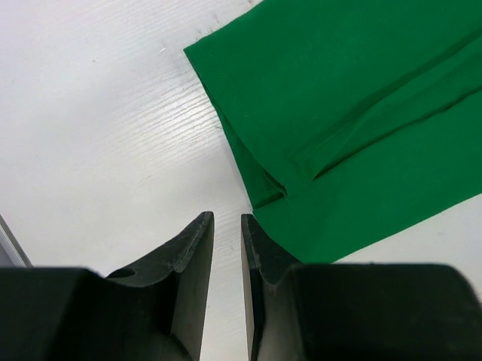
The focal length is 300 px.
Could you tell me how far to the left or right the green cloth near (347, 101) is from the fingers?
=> About 0.09 m right.
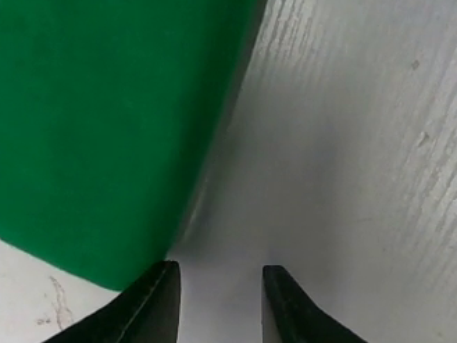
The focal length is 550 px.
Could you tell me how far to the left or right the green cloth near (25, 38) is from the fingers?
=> About 0.05 m left.
